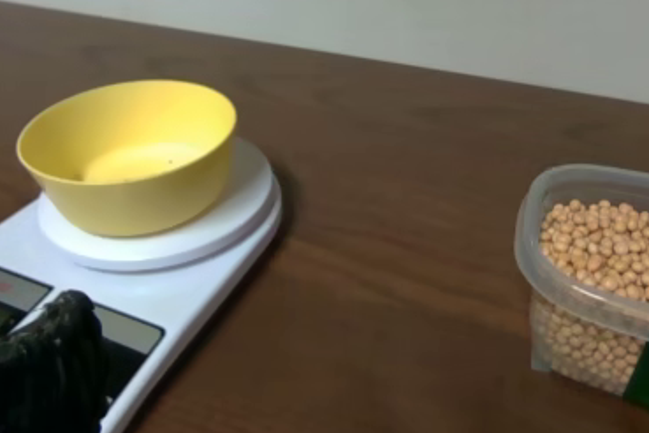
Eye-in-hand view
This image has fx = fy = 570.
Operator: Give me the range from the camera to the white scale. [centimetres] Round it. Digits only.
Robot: 31
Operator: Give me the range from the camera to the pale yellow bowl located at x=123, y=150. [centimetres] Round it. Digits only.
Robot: 37
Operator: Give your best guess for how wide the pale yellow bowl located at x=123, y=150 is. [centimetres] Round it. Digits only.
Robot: 11
